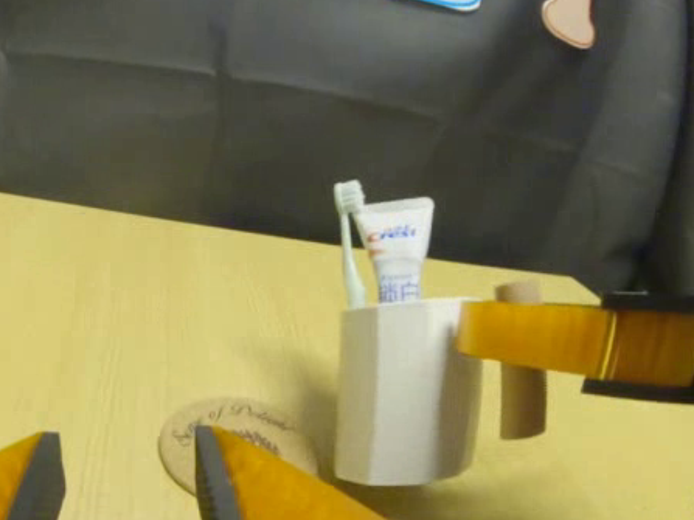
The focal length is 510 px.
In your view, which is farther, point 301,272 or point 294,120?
point 294,120

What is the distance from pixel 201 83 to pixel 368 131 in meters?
0.27

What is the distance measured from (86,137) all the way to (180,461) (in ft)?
1.93

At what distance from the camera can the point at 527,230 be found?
0.90 metres

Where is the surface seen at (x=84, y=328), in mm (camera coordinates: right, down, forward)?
(-208, 68, 360)

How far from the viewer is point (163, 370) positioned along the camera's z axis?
353 mm

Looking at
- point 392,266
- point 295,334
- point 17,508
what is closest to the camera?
point 17,508

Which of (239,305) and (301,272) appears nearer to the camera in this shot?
(239,305)

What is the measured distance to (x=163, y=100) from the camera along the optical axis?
661 millimetres

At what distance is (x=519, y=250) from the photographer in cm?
90.7

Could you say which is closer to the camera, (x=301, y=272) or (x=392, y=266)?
(x=392, y=266)

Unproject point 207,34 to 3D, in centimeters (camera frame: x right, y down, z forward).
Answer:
(-18.4, -37.8, 64.7)

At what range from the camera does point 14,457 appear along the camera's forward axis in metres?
0.12

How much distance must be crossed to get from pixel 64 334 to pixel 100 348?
0.03 metres

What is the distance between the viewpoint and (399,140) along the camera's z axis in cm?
77.2

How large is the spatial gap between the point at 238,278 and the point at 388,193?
0.35 meters

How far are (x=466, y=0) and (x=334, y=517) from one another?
83.7 centimetres

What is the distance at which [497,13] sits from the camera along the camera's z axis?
0.72 m

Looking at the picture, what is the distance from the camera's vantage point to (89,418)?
0.28m

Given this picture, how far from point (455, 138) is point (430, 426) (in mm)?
621

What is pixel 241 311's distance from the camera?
1.561 ft

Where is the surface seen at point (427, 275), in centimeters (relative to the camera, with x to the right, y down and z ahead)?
(12.1, 2.7, 73.3)

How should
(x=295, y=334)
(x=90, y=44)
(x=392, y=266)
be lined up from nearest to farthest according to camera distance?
(x=392, y=266) → (x=295, y=334) → (x=90, y=44)
